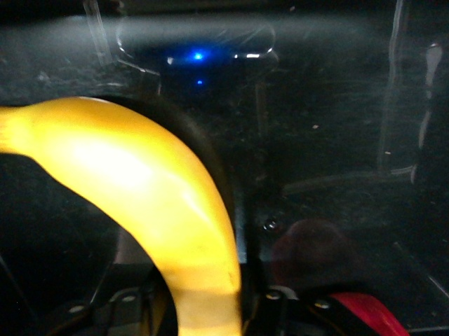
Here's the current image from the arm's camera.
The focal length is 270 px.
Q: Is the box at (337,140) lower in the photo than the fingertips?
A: No
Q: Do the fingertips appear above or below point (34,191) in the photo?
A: Below
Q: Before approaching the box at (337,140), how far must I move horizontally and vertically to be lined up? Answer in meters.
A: Right: 0.062 meters, up: 0.080 meters
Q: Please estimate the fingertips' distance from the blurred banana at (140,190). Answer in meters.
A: 0.088 meters
